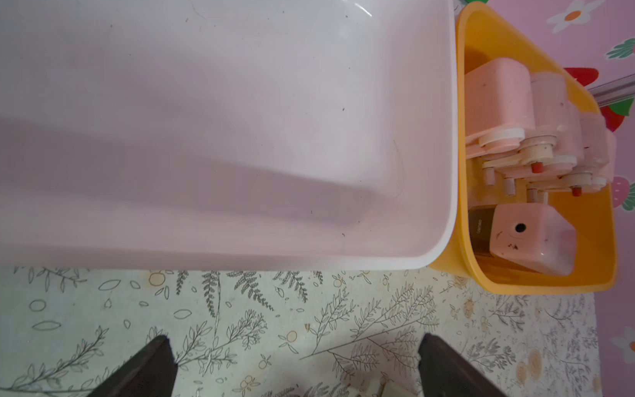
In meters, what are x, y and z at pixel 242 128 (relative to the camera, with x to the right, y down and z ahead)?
(-0.057, -0.049, 0.190)

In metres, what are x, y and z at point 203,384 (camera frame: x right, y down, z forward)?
(-0.075, 0.114, 0.164)

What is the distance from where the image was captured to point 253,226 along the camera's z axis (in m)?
0.189

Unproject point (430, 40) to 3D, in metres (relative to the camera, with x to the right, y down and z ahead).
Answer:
(0.096, -0.128, 0.229)

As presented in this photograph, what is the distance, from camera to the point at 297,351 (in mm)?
199

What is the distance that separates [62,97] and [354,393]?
0.286 metres

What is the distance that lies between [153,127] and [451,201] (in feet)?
0.697

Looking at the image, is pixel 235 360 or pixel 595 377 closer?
pixel 235 360

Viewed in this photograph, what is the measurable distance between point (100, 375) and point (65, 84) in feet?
0.515

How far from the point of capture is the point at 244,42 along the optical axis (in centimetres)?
19.6

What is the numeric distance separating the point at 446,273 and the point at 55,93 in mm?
359

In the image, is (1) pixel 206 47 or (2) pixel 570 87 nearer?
(1) pixel 206 47

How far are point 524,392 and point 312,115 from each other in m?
0.427

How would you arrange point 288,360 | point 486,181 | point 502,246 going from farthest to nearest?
point 486,181 > point 502,246 > point 288,360

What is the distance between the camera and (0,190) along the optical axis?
4.85 inches

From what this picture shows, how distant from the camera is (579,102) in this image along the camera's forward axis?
1.246ft

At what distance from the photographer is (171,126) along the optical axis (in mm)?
166

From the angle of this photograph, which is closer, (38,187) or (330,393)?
(38,187)

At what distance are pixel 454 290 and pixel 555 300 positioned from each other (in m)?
0.246

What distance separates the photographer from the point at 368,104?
256 millimetres

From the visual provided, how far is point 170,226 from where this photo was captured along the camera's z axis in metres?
0.162

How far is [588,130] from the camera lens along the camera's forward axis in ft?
1.038

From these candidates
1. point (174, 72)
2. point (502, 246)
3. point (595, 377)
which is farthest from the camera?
point (595, 377)
